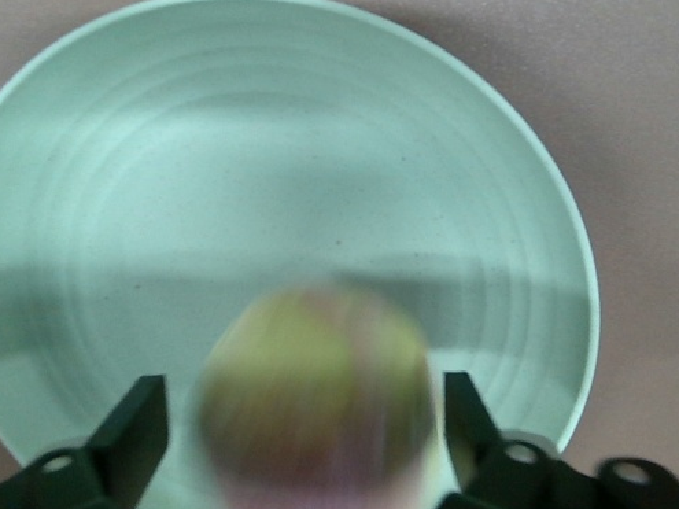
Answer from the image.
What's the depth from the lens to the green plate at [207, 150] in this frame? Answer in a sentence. I'd estimate 0.186 meters.
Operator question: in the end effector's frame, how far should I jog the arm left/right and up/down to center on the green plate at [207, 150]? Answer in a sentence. Move the gripper 0.036 meters left and 0.073 meters up.
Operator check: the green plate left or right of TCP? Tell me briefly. Hmm, left.
